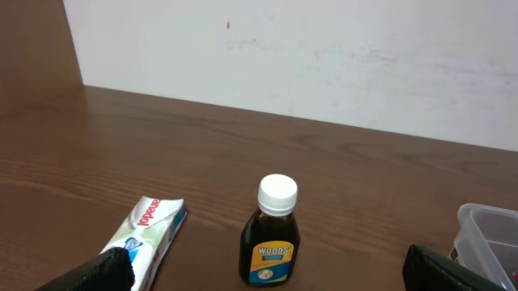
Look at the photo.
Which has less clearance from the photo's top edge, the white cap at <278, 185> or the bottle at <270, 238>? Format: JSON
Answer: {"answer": "the white cap"}
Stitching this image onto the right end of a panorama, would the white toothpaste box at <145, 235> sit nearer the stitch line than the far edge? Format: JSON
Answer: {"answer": "yes"}
